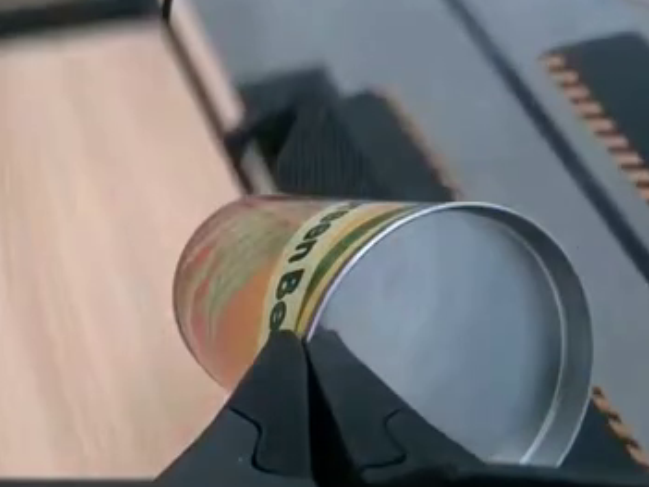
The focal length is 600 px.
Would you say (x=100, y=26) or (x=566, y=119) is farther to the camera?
(x=566, y=119)

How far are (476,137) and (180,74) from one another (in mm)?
1527

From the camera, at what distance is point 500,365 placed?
14.9 cm

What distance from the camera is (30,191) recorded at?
29.1 cm

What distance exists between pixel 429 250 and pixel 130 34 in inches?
11.49

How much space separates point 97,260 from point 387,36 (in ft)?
5.590

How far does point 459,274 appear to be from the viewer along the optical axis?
0.141 m

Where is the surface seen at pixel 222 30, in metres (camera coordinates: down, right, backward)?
(-0.582, -0.281, -1.622)

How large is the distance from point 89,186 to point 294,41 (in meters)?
1.494

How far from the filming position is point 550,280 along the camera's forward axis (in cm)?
15.0

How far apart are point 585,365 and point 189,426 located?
182mm

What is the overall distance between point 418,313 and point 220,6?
5.556 feet

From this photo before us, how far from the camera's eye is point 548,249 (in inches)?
5.71

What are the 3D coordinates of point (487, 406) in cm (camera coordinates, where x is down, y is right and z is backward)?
(3.9, 3.8, -14.9)

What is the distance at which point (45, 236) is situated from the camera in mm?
284

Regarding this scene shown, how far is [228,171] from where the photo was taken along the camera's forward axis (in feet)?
1.113

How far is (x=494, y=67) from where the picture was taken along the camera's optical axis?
195.4 centimetres

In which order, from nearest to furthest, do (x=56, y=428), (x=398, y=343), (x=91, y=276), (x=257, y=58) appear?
1. (x=398, y=343)
2. (x=56, y=428)
3. (x=91, y=276)
4. (x=257, y=58)

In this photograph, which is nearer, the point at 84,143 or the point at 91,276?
the point at 91,276

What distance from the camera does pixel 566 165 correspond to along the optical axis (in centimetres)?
186.2

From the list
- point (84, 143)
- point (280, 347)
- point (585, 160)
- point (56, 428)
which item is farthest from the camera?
point (585, 160)

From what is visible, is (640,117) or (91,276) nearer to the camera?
(91,276)

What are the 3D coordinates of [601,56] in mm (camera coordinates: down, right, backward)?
(-626, 916, -2164)
